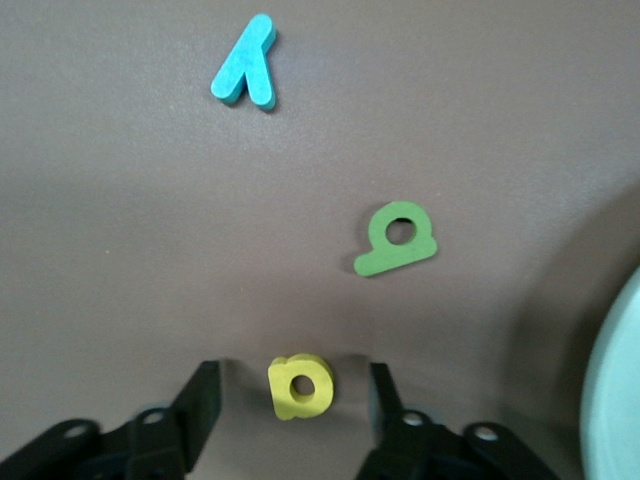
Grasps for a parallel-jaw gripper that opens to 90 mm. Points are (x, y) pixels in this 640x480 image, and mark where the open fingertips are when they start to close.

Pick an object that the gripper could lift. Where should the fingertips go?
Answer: [[369, 179], [407, 291]]

